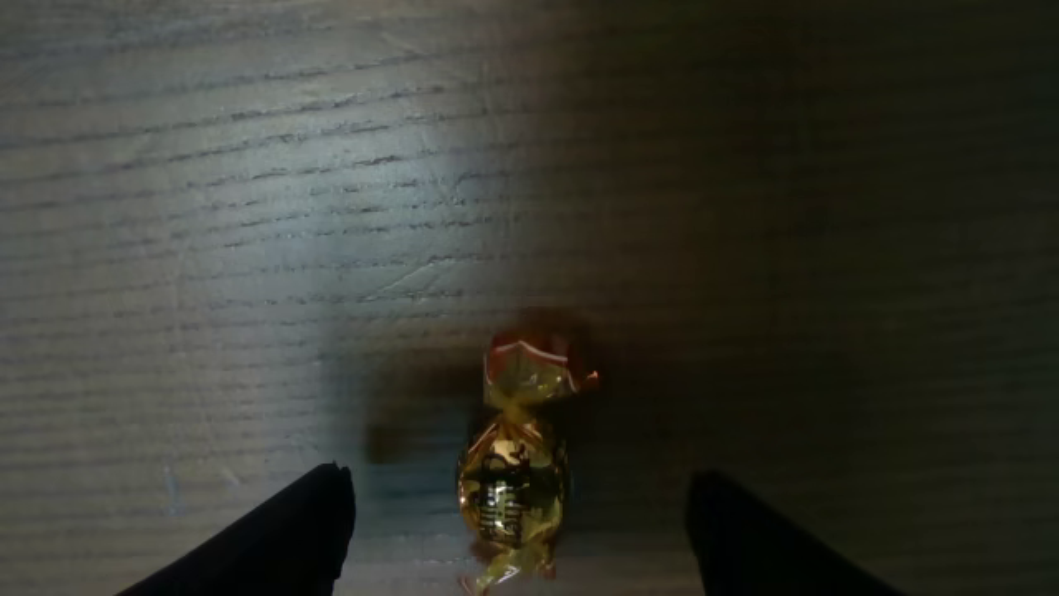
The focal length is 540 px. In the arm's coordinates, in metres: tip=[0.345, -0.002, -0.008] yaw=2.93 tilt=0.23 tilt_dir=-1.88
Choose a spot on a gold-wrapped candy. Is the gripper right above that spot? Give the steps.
Gold-wrapped candy: at (517, 467)
Going straight down, the gripper lands at: (528, 469)
Error right in the picture ≈ -0.003 m
Error up in the picture ≈ 0.003 m
Picture right, in the arm's axes = (cos(yaw), sin(yaw)) = (cos(2.93), sin(2.93)) = (-0.978, 0.210)
Picture up, in the arm's axes = (-sin(yaw), cos(yaw)) = (-0.210, -0.978)
Move = error right × picture right + error up × picture up = -0.003 × (-0.978, 0.210) + 0.003 × (-0.210, -0.978) = (0.002, -0.004) m
Goal = tip + move = (0.345, -0.002) + (0.002, -0.004) = (0.347, -0.006) m
Length of the move = √(0.002² + (-0.004)²) = 0.004 m
Lined up (within 0.02 m)? 0.004 < 0.02, so yes
